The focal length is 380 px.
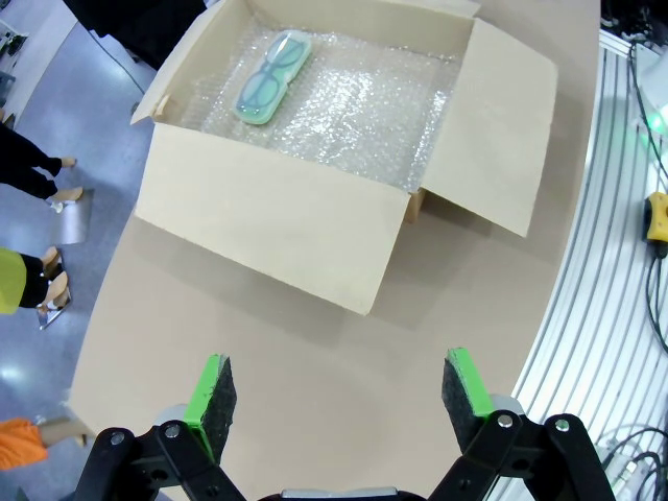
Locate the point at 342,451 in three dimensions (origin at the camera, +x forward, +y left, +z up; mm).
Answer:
(407, -11, -231)

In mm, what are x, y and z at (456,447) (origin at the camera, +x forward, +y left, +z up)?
(382, -142, -220)

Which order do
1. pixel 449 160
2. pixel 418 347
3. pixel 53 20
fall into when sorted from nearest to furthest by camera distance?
pixel 449 160 → pixel 418 347 → pixel 53 20

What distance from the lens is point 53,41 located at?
7.196 ft

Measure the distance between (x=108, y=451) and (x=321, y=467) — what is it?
1.275 ft

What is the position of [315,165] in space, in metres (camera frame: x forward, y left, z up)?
(0.373, 0.018, 0.091)

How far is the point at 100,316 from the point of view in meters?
0.513

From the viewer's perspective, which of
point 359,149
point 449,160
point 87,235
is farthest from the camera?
point 87,235

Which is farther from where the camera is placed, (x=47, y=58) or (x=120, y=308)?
(x=47, y=58)

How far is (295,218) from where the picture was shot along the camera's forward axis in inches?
15.10

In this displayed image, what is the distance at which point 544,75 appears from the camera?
0.364m

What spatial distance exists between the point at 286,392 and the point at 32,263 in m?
1.753

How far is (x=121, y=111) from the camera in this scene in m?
1.835

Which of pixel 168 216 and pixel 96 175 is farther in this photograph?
pixel 96 175

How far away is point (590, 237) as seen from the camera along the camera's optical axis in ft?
1.711

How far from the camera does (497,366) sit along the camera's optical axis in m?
0.391

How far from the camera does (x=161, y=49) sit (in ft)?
3.089

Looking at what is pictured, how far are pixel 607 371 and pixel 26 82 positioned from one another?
3794mm

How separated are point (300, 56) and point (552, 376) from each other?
607 millimetres

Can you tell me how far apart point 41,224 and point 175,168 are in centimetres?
209.3

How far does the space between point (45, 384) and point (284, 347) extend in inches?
79.51

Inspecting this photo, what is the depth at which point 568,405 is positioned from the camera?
47.5 centimetres

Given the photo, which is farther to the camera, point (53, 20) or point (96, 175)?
point (53, 20)
